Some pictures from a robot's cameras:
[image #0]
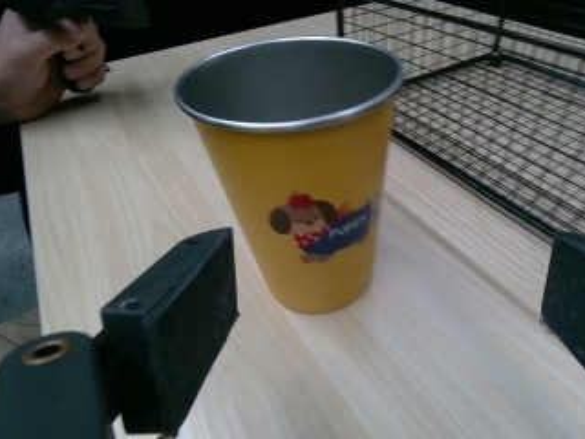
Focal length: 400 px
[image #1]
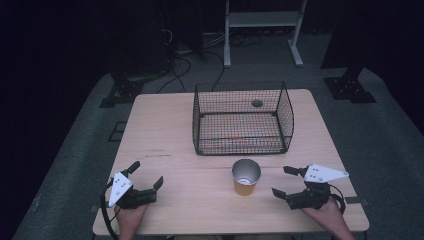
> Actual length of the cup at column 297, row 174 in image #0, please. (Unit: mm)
111 mm
